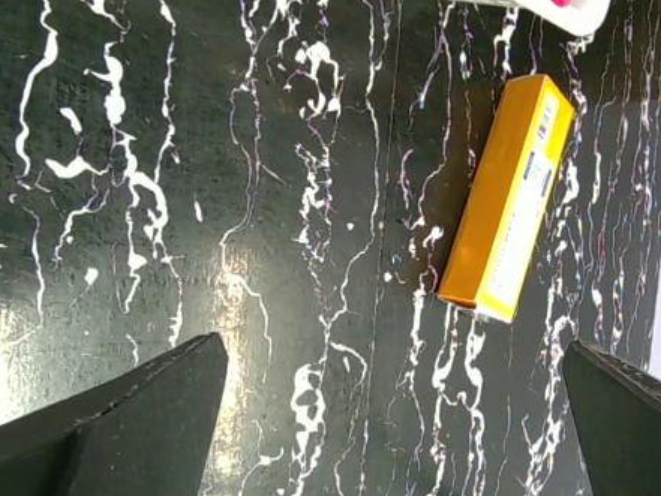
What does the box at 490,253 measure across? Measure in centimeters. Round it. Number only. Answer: 6
